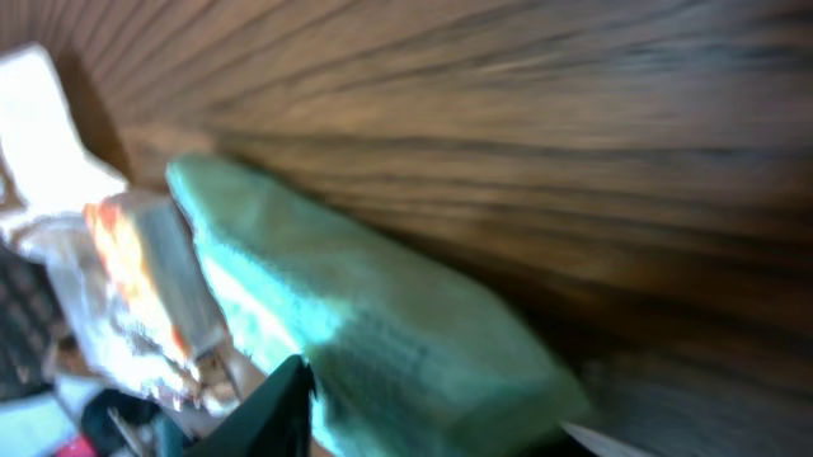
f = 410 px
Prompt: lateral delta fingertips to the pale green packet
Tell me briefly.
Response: From here, 8 mm to the right.

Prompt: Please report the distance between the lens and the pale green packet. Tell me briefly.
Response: 72 mm or so.

